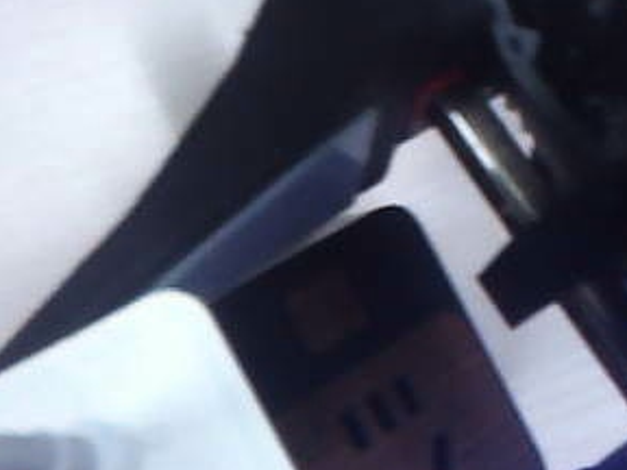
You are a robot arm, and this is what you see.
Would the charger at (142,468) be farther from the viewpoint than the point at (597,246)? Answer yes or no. No
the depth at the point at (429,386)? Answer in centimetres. Looks like 18.9 cm.
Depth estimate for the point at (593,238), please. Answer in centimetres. I'd estimate 12.3 cm.
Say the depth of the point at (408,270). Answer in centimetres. The camera is 18.9 cm from the point at (408,270).
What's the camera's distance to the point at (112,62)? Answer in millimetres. 211 mm or so.
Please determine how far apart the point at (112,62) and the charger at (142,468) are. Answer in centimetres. Roughly 12.7 cm in a straight line.
